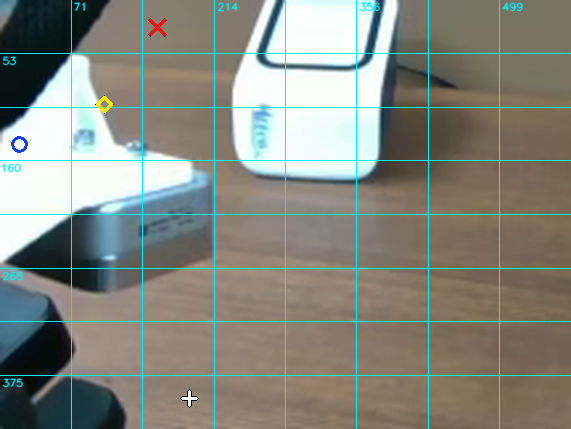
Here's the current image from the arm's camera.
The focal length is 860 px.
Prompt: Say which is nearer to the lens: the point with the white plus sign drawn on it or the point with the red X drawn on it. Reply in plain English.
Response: I'd say the point with the white plus sign drawn on it.

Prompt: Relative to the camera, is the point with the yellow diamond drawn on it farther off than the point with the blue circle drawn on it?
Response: yes

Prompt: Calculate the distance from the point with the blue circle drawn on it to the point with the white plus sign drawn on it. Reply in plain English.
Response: Approximately 18.5 cm.

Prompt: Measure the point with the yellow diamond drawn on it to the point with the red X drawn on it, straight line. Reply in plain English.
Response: ~8.4 cm

